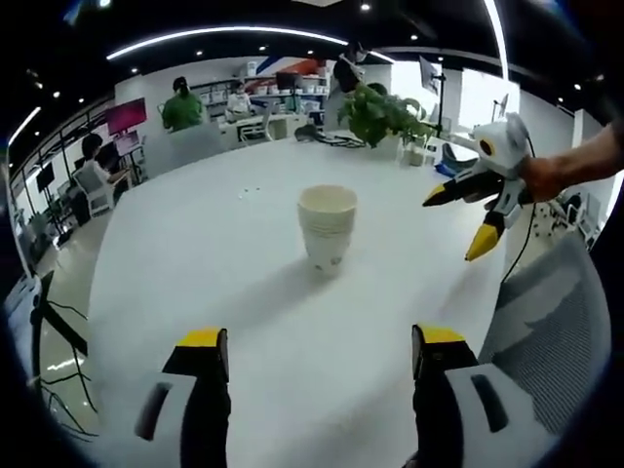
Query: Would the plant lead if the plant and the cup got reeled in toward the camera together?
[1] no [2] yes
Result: 1
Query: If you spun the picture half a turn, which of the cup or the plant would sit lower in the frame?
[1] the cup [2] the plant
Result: 2
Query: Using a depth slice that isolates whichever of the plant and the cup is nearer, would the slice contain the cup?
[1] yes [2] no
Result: 1
